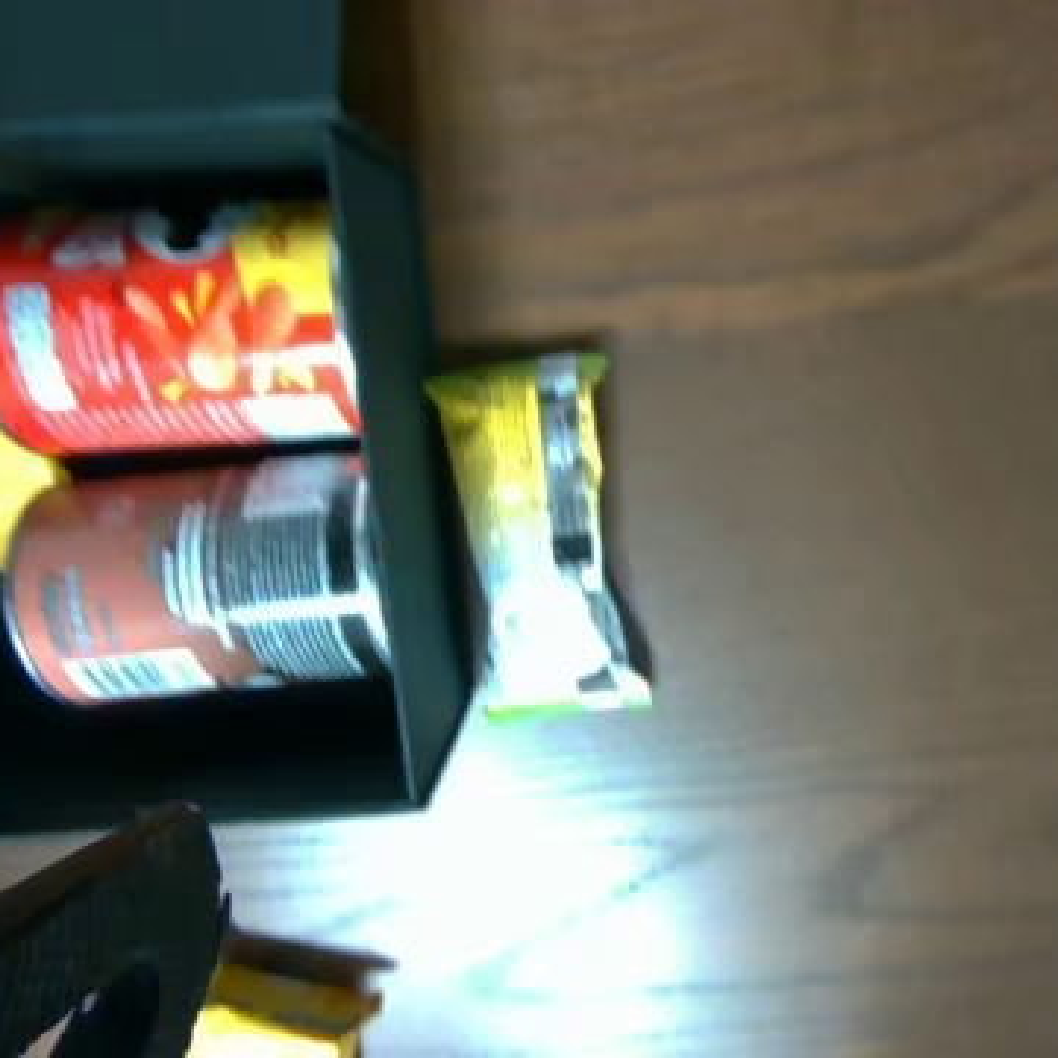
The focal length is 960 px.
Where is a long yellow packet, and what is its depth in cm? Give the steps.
Pixel: (515, 407)
Edges: (516, 365), (562, 709)
Size in the image = √((562 - 516)² + (709 - 365)²) = 347 px
Physical size ≈ 11.5 cm
Distance = focal length × physical size / size in the image = 960 × 11.5 / 347 = 31.8 cm
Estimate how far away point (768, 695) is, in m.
0.34
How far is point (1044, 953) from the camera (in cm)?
37.1
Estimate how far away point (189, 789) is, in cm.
27.9
